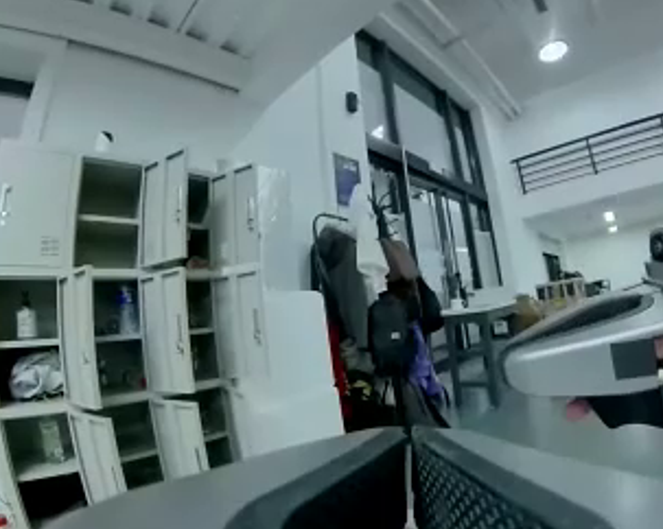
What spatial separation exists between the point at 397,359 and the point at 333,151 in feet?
5.796

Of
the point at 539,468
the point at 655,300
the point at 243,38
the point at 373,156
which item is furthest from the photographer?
the point at 373,156

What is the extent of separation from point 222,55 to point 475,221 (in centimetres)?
446.8

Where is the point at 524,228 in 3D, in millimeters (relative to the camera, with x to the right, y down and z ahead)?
(3840, -754, 5916)

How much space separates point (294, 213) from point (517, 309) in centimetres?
226.3

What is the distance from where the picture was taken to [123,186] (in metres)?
1.473

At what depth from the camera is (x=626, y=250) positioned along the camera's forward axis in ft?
18.003

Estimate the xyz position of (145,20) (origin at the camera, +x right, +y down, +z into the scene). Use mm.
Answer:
(-1171, -1417, 1674)

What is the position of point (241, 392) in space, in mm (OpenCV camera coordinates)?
(-384, 525, 1352)

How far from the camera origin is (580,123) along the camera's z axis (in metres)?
4.966

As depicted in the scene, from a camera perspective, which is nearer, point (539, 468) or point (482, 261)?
point (539, 468)

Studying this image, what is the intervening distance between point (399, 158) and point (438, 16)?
2.245m

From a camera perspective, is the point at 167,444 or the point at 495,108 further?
the point at 495,108

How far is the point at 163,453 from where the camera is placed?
3.938 ft

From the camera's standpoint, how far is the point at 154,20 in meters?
1.701

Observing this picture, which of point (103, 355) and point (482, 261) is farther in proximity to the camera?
point (482, 261)

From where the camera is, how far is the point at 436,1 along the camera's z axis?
12.686ft

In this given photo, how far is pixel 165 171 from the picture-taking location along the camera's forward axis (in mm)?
1279

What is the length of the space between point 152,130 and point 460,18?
15.679ft

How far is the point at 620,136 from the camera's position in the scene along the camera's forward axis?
14.735 feet

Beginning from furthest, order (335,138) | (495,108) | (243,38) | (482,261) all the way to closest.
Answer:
1. (495,108)
2. (482,261)
3. (335,138)
4. (243,38)

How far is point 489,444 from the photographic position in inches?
3.07

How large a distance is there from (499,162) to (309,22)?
17.136 ft
